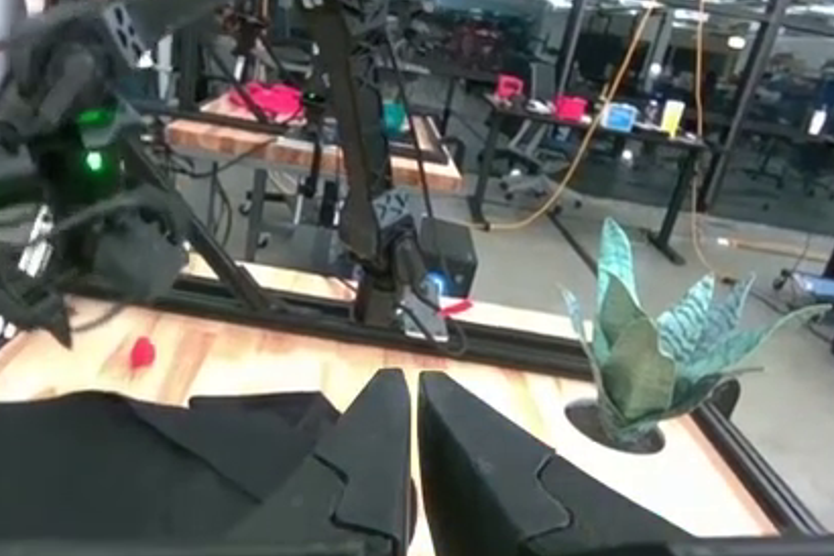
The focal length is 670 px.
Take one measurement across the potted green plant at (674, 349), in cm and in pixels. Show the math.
Real span ≈ 14.9 cm
Edge pixels: (634, 450), (704, 276)
Span in pixels = sqrt((704 - 634)^2 + (450 - 276)^2) = 188 px
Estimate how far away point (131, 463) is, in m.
0.474
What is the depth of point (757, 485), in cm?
61.6
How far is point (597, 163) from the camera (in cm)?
474.1
